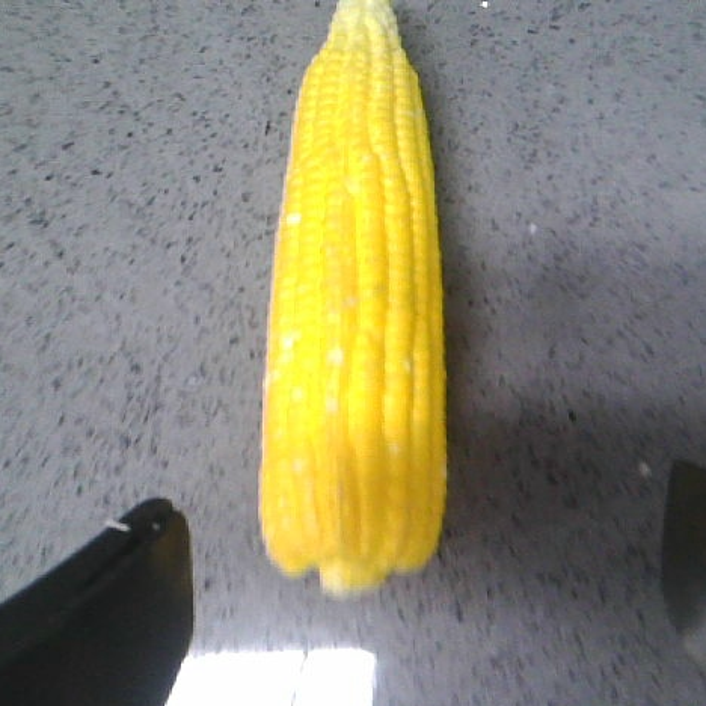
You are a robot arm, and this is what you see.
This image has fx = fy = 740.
Prompt: How much farther forward along the gripper's axis is the corn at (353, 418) than the fingertips?
Response: 7.3 cm

Prompt: The corn, left of the hand or right of it?
Response: Left

